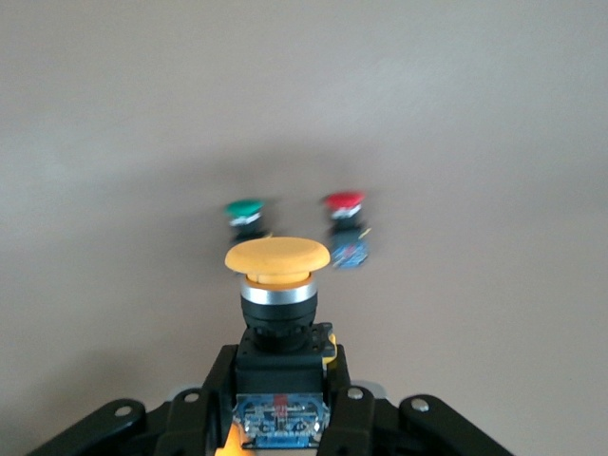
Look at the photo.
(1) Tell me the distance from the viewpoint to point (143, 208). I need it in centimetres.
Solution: 42.1
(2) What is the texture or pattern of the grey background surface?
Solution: The surface appears plain and smooth, with soft shadows across it.
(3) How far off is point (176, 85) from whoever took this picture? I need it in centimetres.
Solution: 38.2
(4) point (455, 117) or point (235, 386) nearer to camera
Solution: point (235, 386)
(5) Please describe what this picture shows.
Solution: A black gripper holds a push-button switch with a yellow mushroom-shaped head, while two similar switches with green and red heads appear blurred in the background against a plain grey surface.
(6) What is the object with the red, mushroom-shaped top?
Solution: It is a push-button switch.
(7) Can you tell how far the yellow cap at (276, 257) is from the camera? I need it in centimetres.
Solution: 14.0
